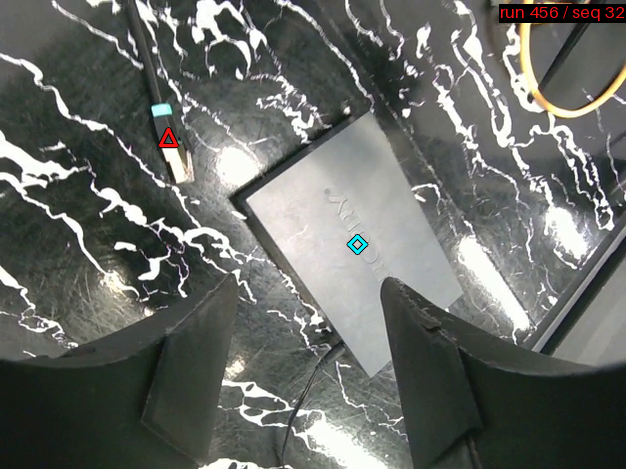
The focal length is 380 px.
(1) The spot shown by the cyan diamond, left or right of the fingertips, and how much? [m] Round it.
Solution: right by 0.03 m
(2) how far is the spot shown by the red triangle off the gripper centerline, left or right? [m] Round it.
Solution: left by 0.08 m
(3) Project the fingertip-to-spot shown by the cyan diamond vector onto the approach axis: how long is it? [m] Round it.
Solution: 0.08 m
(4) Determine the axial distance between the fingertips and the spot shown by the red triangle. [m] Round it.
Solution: 0.10 m
